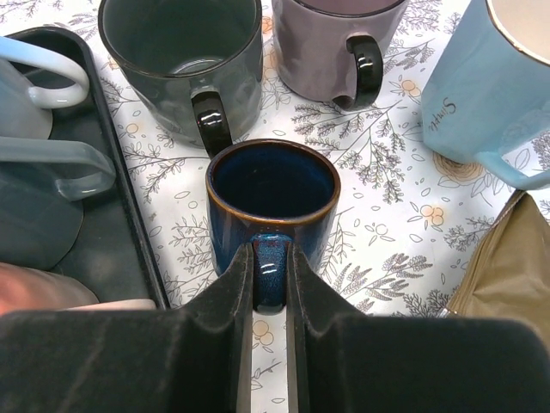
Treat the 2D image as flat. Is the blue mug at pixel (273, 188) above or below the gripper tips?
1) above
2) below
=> 1) above
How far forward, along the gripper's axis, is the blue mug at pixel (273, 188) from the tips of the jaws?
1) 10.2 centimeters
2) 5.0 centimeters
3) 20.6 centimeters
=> 2) 5.0 centimeters
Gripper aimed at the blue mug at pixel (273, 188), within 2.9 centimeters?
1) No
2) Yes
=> 2) Yes
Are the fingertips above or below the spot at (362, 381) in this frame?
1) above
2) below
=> 1) above
